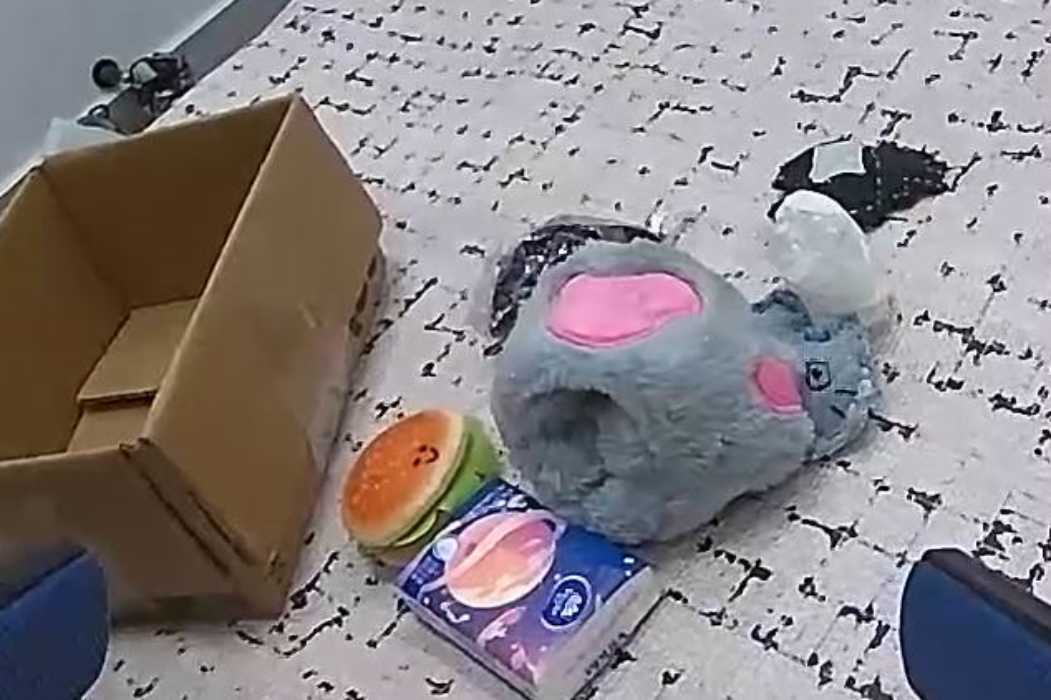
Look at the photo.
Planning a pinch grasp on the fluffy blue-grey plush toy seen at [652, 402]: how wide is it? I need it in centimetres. Maybe 9.8 cm.
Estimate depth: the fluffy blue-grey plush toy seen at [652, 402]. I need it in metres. Its depth is about 0.348 m.
